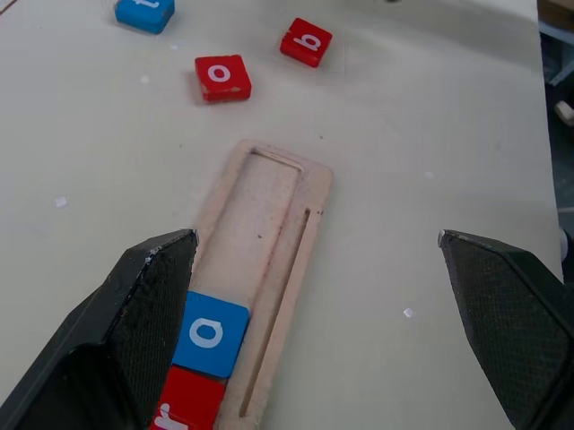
depth reading for the spot at (508, 262) = 2.8 inches
depth reading for the spot at (531, 117) = 10.3 inches
depth reading for the spot at (503, 57) = 11.1 inches
